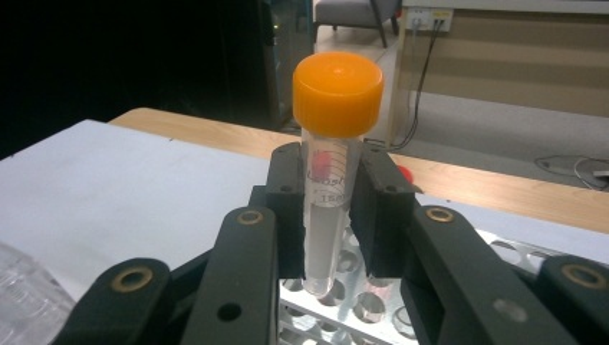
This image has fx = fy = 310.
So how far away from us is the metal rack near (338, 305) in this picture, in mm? about 178 mm
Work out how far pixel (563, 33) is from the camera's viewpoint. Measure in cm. about 109.9 cm
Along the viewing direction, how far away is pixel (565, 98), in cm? about 119.9 cm
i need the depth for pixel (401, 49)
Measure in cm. about 134.9 cm
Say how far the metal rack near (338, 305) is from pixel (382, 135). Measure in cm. about 172.6 cm
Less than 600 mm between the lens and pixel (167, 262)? yes
